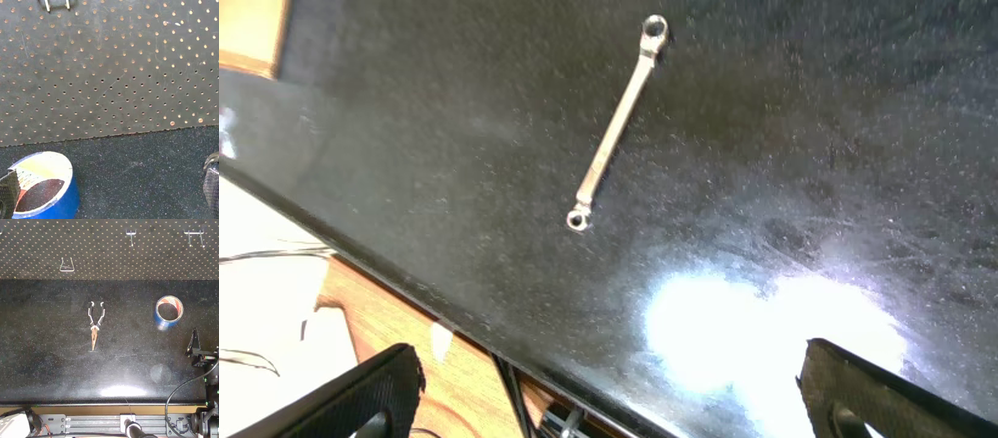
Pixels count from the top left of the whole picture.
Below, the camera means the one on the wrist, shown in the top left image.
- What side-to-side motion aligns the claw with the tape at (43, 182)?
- 9.9cm left
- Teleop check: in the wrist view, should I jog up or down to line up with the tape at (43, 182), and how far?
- 14.5cm down
